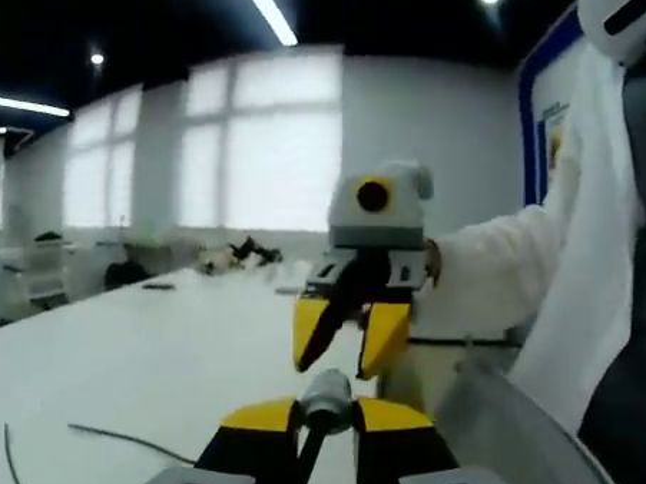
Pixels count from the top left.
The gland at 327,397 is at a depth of 0.4 ft.
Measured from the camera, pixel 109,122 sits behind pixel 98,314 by 6.3 ft.
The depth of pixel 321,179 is 8.2 ft.
